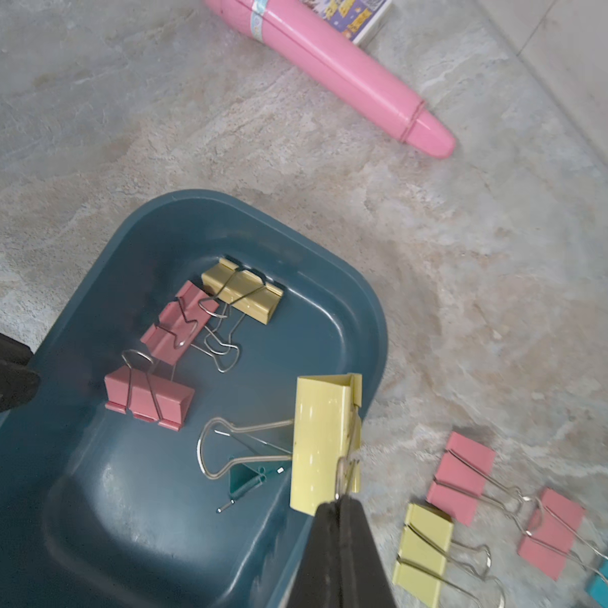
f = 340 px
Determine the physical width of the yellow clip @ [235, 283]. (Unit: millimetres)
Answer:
approx. 26 millimetres
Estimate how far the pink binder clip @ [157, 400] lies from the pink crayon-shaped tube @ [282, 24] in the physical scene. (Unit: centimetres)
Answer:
approx. 26 centimetres
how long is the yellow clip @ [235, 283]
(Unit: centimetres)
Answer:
approx. 5 centimetres
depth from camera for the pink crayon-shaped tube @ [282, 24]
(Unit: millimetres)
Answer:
approx. 251 millimetres
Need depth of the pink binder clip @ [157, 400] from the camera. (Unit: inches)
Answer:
approx. 9 inches
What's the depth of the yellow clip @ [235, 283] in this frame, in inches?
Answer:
approx. 9 inches
